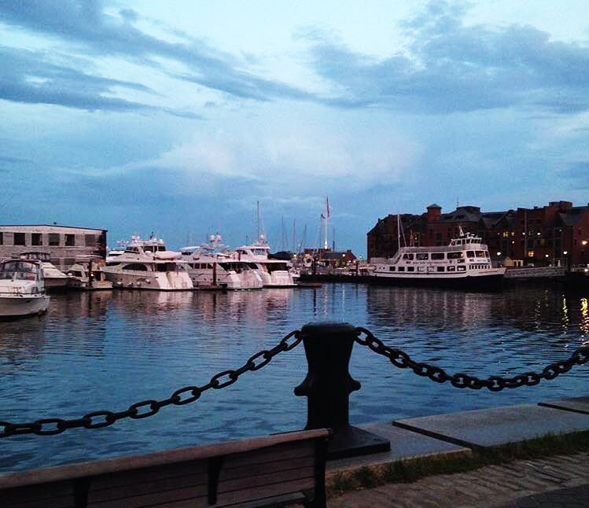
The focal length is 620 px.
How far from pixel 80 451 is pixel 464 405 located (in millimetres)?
8089

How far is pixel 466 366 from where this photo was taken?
19.1 m

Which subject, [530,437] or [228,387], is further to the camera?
[228,387]

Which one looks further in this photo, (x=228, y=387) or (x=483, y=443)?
(x=228, y=387)

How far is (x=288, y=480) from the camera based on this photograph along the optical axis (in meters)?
3.79

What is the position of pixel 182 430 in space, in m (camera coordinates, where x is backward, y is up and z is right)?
(-11.30, -3.22, -2.05)

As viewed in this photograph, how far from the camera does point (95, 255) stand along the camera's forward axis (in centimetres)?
7944

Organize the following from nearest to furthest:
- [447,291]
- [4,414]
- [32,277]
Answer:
[4,414] → [32,277] → [447,291]

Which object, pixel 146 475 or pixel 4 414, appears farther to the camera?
pixel 4 414

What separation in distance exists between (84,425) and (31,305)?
32.1 meters

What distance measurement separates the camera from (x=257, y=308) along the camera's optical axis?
43.5 meters

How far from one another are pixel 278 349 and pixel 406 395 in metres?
9.54

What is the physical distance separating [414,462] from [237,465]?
7.00 feet

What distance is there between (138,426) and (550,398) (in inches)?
361

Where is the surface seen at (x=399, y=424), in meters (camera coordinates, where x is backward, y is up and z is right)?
(-6.35, -1.75, 1.08)

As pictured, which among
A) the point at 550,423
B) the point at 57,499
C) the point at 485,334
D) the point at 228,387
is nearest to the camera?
the point at 57,499

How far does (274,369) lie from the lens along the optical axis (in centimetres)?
1791

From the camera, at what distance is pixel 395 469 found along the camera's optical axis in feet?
16.4

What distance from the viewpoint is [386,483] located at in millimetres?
4855

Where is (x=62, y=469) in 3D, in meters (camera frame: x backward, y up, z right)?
(-3.01, -1.05, -1.13)

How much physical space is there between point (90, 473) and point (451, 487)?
2.94 meters

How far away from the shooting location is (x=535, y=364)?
19.6 m

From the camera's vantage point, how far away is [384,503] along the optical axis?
4434mm
